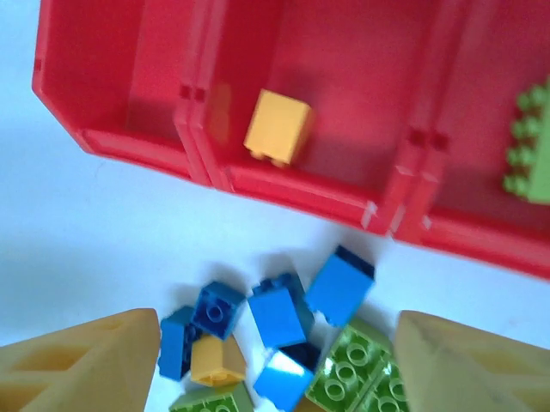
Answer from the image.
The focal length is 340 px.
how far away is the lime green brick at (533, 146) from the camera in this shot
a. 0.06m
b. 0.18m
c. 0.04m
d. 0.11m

b

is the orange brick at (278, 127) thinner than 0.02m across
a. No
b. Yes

a

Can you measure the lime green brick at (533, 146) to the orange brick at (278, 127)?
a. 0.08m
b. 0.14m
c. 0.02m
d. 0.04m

b

